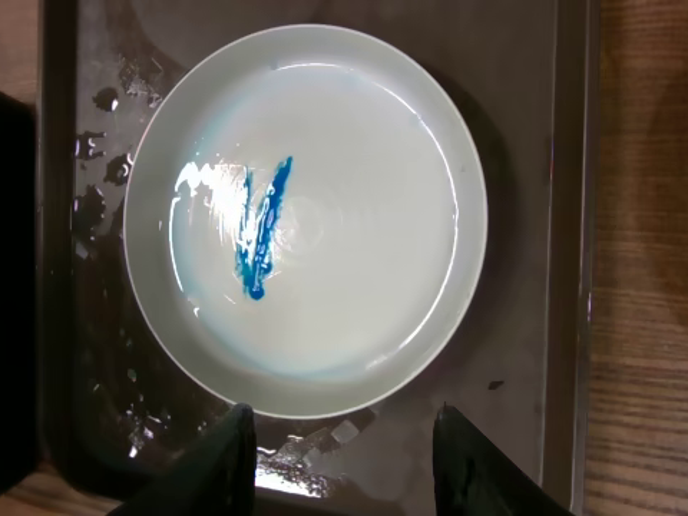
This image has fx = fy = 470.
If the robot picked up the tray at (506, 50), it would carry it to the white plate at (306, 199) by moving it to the left in the frame.
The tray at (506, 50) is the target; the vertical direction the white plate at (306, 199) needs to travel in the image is up.
